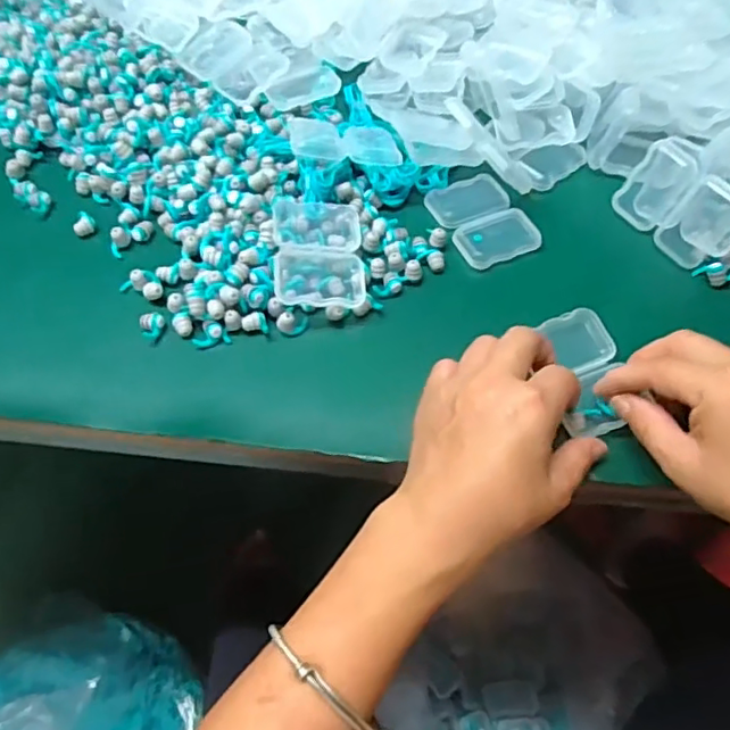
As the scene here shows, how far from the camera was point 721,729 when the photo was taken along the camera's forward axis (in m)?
0.596

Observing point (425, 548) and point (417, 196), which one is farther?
point (417, 196)

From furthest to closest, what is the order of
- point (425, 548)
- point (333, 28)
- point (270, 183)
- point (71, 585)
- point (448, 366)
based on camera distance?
1. point (71, 585)
2. point (333, 28)
3. point (270, 183)
4. point (448, 366)
5. point (425, 548)

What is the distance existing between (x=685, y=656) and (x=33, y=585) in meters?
0.983

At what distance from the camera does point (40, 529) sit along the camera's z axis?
44.02 inches

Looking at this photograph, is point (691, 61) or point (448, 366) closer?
point (448, 366)

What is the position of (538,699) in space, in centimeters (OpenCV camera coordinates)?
(19.0, 36.6, 70.6)

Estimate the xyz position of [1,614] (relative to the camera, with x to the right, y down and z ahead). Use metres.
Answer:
(-0.594, 0.408, 1.057)

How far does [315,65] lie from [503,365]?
0.320 meters

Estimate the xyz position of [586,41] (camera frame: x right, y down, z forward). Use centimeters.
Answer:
(16.6, -24.2, 48.4)

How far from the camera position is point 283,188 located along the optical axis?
44.7 centimetres

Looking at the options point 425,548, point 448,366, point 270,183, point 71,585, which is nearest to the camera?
point 425,548

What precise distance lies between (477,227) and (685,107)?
172 millimetres

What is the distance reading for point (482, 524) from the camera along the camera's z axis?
29.2 cm

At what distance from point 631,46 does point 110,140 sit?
382 millimetres

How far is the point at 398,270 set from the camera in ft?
1.387

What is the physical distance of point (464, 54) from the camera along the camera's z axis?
484 mm

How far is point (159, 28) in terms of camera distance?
51.1cm

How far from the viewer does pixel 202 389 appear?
15.08 inches

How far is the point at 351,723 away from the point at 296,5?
49.4cm

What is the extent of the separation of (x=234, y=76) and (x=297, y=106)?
0.205 ft

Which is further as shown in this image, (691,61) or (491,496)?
(691,61)

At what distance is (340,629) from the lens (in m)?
0.271
